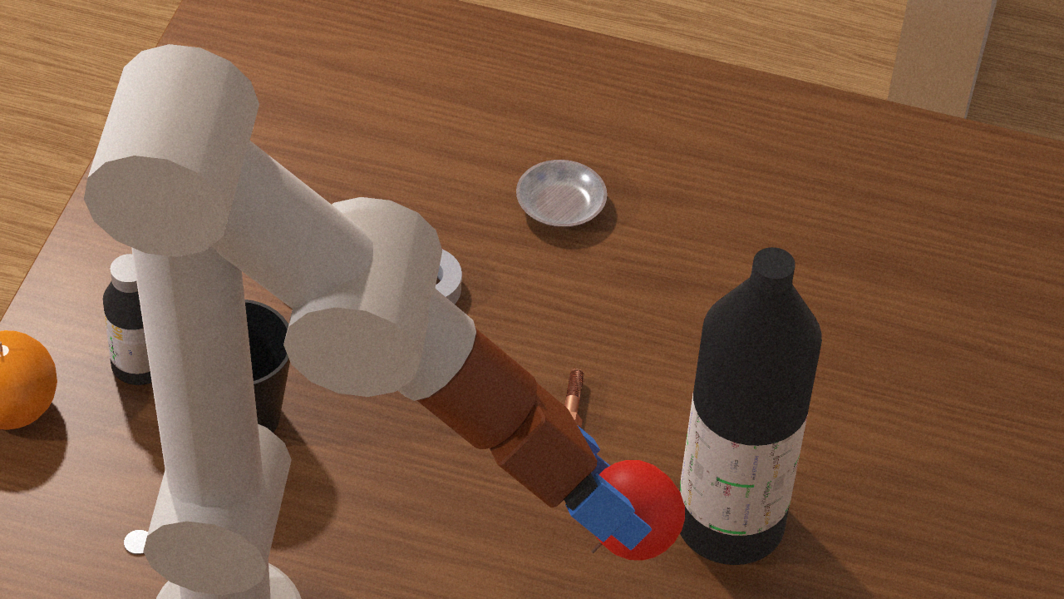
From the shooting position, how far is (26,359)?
2.08 m

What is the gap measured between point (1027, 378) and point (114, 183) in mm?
941

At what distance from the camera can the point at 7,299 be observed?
3305mm

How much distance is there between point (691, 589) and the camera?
204.2 cm

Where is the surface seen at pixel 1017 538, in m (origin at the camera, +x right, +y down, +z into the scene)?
(0.389, 0.192, 2.087)

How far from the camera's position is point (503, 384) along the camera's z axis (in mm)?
1711

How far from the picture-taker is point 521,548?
2.06 metres

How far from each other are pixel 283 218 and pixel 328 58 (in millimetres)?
829

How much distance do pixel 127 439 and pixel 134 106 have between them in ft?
2.00

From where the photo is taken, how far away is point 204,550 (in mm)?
1823

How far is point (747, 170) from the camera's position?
2341mm

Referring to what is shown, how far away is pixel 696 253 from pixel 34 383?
585mm

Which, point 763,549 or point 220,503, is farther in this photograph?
point 763,549

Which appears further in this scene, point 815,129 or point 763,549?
point 815,129

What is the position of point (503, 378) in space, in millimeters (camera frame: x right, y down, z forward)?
(-19, 52, 1712)

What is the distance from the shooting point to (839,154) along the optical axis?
2.36m

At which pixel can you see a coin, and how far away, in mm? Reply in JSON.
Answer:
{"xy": [135, 542], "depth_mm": 2047}

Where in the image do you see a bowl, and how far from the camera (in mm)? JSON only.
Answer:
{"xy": [561, 193], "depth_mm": 2307}

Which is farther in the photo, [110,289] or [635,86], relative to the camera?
[635,86]
